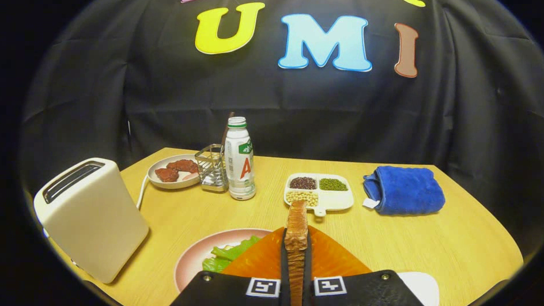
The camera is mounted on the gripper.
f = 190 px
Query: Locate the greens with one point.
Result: (x=229, y=255)
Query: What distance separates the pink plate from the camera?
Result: approximately 20.2 cm
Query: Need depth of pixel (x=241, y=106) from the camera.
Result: approximately 74.5 cm
